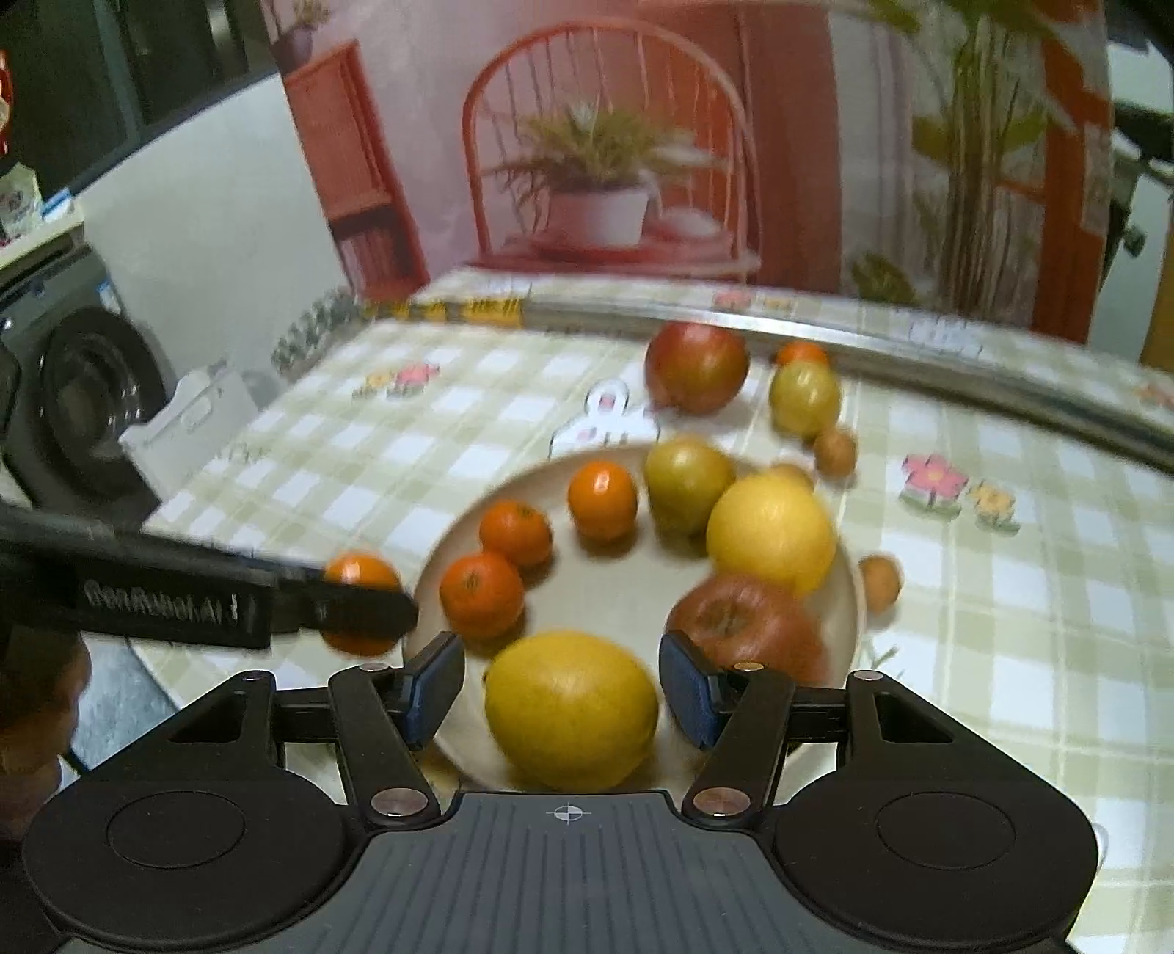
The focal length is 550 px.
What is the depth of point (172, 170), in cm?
92.3
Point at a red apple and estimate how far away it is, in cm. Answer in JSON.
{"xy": [695, 365], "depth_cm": 31.8}
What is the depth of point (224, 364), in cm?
113.2
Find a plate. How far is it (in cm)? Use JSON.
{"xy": [621, 597], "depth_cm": 25.5}
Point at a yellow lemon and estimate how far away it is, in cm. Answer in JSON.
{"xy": [572, 707], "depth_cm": 13.0}
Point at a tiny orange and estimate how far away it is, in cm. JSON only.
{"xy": [601, 494], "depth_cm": 26.3}
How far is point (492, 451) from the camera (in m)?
0.363
